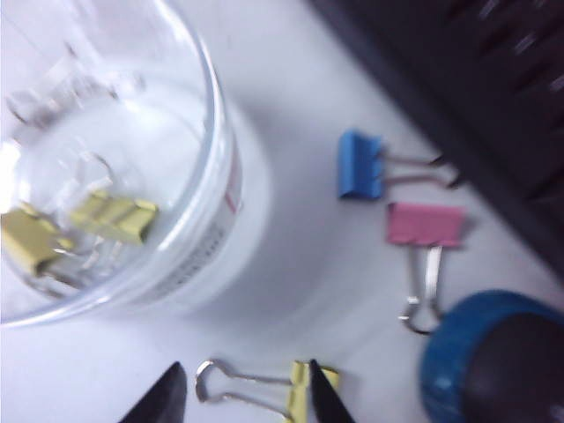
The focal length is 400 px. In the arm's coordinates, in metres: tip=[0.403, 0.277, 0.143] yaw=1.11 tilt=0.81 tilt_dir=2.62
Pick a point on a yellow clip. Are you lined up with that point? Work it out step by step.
Yellow clip: pixel (30, 237)
Spot straight below the gripper: (254, 348)
Gap right in the picture ~ -0.080 m
Gap up in the picture ~ 0.036 m
Picture right, in the arm's axes = (cos(yaw), sin(yaw)) = (cos(1.11), sin(1.11)) = (0.445, 0.896)
Picture up, in the arm's axes = (-sin(yaw), cos(yaw)) = (-0.896, 0.445)
Move = gap right * picture right + gap up * picture up = -0.080 * (0.445, 0.896) + 0.036 * (-0.896, 0.445) = (-0.068, -0.056) m
New position = tip + move = (0.403, 0.277) + (-0.068, -0.056) = (0.335, 0.221) m
Distance to move = sqrt((-0.068)**2 + (-0.056)**2) = 0.088 m
Lined up (within 0.02 m)? 0.088 >= 0.02, so no
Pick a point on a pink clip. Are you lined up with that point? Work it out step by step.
Pink clip: pixel (426, 225)
Spot straight below the gripper: (254, 348)
Gap right in the picture ~ 0.063 m
Gap up in the picture ~ 0.046 m
Picture right, in the arm's axes = (cos(yaw), sin(yaw)) = (cos(1.11), sin(1.11)) = (0.445, 0.896)
Picture up, in the arm's axes = (-sin(yaw), cos(yaw)) = (-0.896, 0.445)
Move = gap right * picture right + gap up * picture up = 0.063 * (0.445, 0.896) + 0.046 * (-0.896, 0.445) = (-0.013, 0.077) m
New position = tip + move = (0.403, 0.277) + (-0.013, 0.077) = (0.390, 0.354) m
Distance to move = sqrt((-0.013)**2 + 0.077**2) = 0.078 m
Lined up (within 0.02 m)? 0.078 >= 0.02, so no
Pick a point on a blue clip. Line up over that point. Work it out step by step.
Blue clip: pixel (361, 165)
Spot straight below the gripper: (254, 348)
Gap right in the picture ~ 0.039 m
Gap up in the picture ~ 0.070 m
Picture right, in the arm's axes = (cos(yaw), sin(yaw)) = (cos(1.11), sin(1.11)) = (0.445, 0.896)
Picture up, in the arm's axes = (-sin(yaw), cos(yaw)) = (-0.896, 0.445)
Move = gap right * picture right + gap up * picture up = 0.039 * (0.445, 0.896) + 0.070 * (-0.896, 0.445) = (-0.045, 0.066) m
New position = tip + move = (0.403, 0.277) + (-0.045, 0.066) = (0.358, 0.343) m
Distance to move = sqrt((-0.045)**2 + 0.066**2) = 0.080 m
Lined up already (within 0.02 m)? 0.080 >= 0.02, so no
